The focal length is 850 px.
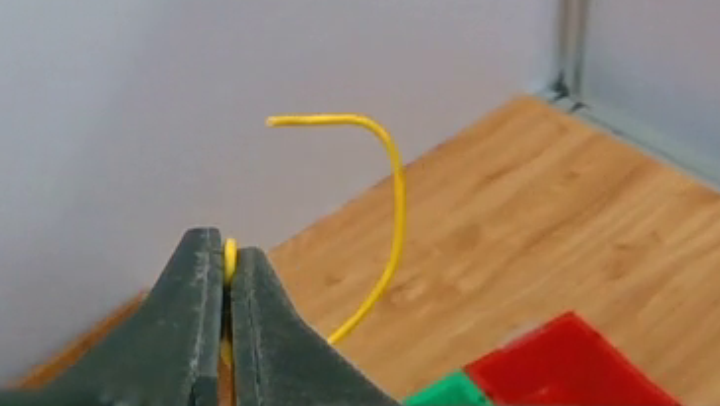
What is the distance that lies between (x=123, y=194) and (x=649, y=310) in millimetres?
533

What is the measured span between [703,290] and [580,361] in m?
0.200

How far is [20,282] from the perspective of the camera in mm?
788

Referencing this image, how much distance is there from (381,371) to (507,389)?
0.416ft

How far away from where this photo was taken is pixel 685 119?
3.625ft

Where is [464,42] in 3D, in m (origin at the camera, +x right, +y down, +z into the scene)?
(0.122, -0.195, 1.050)

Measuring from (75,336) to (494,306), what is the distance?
0.435 m

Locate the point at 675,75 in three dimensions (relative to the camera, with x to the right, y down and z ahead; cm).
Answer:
(37.3, -15.5, 107.8)

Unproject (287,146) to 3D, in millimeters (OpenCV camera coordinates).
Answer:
(-83, -62, 936)

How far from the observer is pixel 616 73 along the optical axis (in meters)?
1.148

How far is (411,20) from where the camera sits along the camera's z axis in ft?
3.183

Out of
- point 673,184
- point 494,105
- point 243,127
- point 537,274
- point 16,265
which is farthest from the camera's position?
point 494,105

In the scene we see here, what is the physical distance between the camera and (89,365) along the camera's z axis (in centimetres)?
8.6

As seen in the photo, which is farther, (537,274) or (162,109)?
(537,274)

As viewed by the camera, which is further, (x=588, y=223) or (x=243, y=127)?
(x=588, y=223)

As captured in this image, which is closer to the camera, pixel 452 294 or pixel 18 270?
pixel 18 270

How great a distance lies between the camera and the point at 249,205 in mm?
942

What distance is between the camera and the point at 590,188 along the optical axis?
103.4 cm

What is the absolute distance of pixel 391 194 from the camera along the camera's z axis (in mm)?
1053

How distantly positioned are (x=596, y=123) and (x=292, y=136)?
44.4cm

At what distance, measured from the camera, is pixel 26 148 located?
721mm

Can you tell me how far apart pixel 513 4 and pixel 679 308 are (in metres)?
0.409

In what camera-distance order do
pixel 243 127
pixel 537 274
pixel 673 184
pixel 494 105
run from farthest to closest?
pixel 494 105 → pixel 673 184 → pixel 537 274 → pixel 243 127
